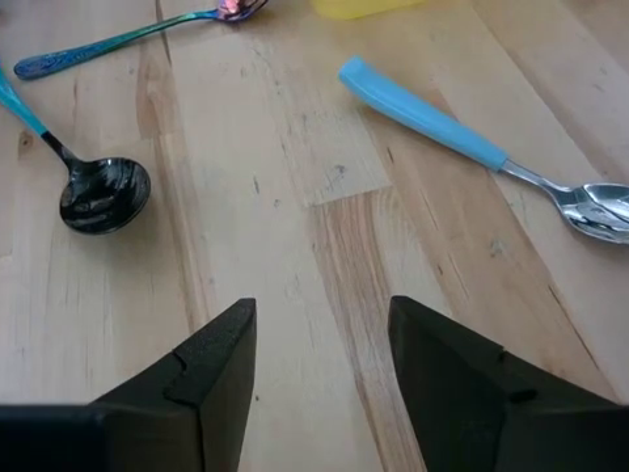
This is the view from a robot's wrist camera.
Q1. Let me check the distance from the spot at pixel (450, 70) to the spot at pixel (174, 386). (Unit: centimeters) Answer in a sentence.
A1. Measured point to point, the spot at pixel (450, 70) and the spot at pixel (174, 386) are 21.9 centimeters apart.

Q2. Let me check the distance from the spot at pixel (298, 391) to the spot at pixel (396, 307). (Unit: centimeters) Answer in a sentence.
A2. Measured point to point, the spot at pixel (298, 391) and the spot at pixel (396, 307) are 7.0 centimeters apart.

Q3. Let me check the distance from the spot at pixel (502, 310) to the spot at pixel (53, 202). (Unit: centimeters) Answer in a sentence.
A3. Measured point to point, the spot at pixel (502, 310) and the spot at pixel (53, 202) are 20.4 centimeters apart.

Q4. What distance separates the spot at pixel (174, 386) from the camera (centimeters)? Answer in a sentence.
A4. The spot at pixel (174, 386) has a depth from the camera of 6.2 centimeters.

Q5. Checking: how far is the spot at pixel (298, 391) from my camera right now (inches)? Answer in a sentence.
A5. In camera coordinates, the spot at pixel (298, 391) has a depth of 6.1 inches.

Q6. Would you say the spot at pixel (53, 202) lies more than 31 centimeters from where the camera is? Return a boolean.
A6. false

